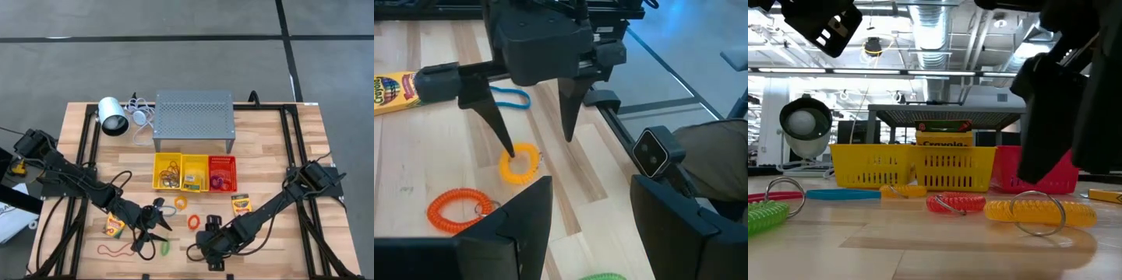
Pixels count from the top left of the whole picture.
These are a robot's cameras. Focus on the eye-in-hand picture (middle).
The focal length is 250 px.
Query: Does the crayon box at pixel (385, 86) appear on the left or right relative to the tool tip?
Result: left
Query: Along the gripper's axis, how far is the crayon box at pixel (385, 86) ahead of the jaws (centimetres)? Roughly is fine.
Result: around 23 centimetres
